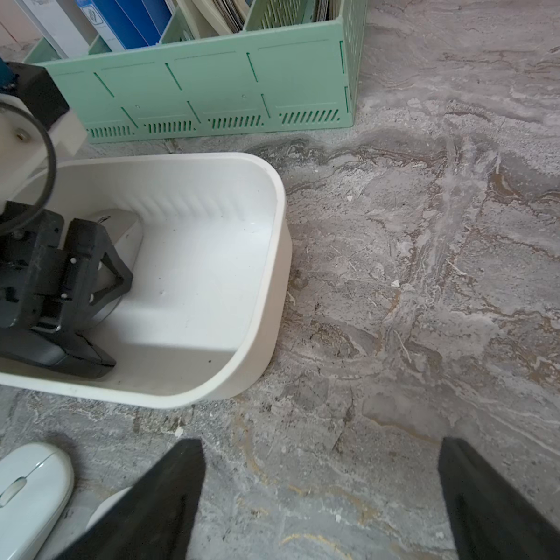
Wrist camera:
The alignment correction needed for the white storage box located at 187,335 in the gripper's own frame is 11.0 cm left and 6.3 cm down.
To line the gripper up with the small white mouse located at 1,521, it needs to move 20.0 cm left.
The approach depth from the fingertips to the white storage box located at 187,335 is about 14.0 cm.
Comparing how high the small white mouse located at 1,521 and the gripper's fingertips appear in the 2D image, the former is lower.
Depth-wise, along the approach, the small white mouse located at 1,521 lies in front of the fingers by 4.5 cm.
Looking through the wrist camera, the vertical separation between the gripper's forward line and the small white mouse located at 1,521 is 12.5 cm down.
